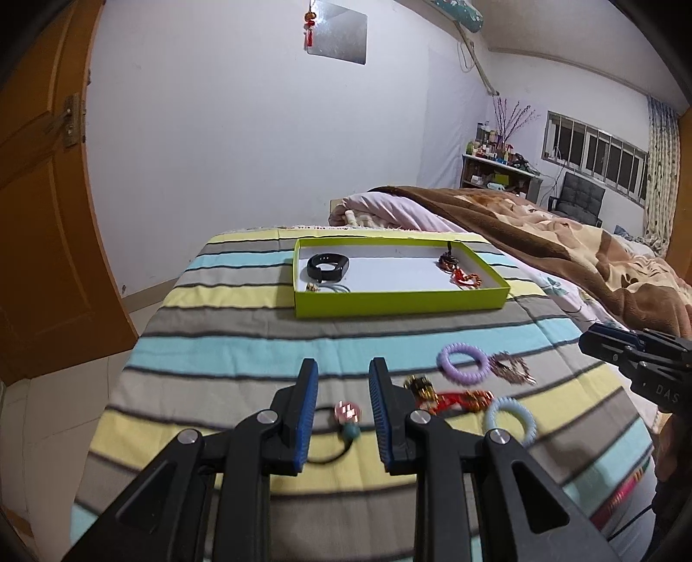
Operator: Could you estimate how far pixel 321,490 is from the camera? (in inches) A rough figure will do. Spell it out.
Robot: Five inches
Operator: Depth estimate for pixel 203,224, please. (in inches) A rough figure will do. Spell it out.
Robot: Forty-four inches
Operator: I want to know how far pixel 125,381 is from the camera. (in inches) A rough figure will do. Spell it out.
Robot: Seven inches
